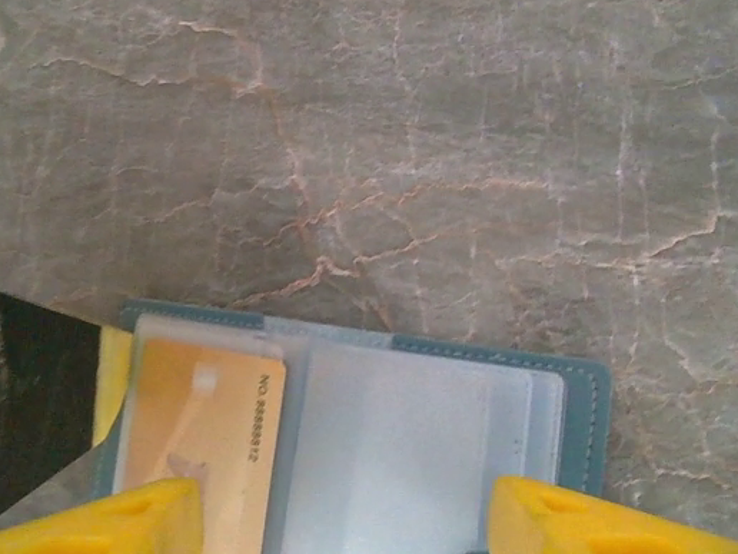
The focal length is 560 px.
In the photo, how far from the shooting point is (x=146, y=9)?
0.202 metres

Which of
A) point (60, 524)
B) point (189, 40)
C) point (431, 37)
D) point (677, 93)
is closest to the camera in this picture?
point (60, 524)

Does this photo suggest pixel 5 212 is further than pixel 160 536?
Yes

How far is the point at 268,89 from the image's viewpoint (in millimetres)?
185

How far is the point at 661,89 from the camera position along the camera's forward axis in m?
0.150

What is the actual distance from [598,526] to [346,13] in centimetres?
16.1

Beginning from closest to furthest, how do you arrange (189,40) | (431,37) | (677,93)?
1. (677,93)
2. (431,37)
3. (189,40)

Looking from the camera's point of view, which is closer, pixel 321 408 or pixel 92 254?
pixel 321 408

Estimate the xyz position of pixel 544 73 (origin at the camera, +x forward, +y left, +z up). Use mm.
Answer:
(159, -49, 57)

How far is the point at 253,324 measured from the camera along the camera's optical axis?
0.177 m

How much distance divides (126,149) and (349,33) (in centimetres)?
9.0

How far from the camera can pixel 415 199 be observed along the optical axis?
0.546ft

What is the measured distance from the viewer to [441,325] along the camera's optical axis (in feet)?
0.529

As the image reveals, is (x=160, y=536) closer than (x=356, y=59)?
Yes

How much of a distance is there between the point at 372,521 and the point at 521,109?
0.404ft

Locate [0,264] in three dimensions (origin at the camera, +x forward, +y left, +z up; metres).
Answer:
(0.213, 0.145, 0.005)

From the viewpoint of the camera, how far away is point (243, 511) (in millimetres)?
160

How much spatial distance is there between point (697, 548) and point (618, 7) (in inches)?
5.50

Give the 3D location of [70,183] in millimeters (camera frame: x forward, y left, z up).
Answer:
(206, 113, 35)

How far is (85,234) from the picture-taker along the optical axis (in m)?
0.202

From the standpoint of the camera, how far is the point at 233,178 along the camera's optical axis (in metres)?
0.185

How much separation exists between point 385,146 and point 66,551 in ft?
0.439

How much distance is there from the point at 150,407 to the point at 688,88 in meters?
0.179
